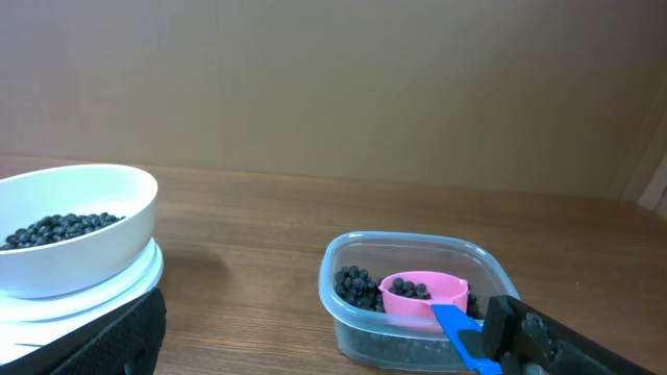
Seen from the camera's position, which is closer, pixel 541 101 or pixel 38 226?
pixel 38 226

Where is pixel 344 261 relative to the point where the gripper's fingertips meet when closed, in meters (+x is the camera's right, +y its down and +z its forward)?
(0.015, 0.039, 0.238)

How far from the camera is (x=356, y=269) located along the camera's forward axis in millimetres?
331

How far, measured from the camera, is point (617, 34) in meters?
0.511

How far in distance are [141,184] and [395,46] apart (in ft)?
1.367

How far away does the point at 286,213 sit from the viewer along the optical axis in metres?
0.513

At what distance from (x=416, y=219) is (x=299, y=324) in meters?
0.267

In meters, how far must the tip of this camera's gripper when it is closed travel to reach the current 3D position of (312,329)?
0.247

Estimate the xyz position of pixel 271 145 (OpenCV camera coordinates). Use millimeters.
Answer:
(-107, -76, 619)

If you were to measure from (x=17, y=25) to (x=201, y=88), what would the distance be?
1.025 feet

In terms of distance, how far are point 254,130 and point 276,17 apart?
191 millimetres

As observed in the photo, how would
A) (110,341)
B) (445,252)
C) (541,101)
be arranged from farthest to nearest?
(541,101) > (445,252) > (110,341)

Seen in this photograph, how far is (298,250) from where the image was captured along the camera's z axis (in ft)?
1.414

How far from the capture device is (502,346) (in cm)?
8.9

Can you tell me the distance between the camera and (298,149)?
620 millimetres

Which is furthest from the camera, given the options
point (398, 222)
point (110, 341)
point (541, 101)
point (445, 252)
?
point (541, 101)

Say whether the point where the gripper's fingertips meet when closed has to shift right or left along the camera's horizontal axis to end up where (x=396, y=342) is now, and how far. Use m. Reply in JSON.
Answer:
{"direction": "right", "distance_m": 0.051}

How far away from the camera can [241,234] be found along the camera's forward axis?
1.493 ft

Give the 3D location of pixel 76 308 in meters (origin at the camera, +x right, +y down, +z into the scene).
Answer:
(-0.215, 0.104, 0.284)

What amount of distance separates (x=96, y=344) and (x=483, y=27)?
0.599m

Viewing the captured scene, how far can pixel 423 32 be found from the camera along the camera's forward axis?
0.524 meters

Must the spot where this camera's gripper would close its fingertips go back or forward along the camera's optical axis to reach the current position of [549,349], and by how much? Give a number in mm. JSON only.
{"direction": "back", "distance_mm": 24}

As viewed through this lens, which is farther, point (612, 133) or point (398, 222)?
point (612, 133)

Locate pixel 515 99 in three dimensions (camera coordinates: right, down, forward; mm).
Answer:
(309, -146, 560)

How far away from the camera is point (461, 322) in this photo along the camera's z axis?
22.5 cm

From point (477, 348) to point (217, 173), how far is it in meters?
0.540
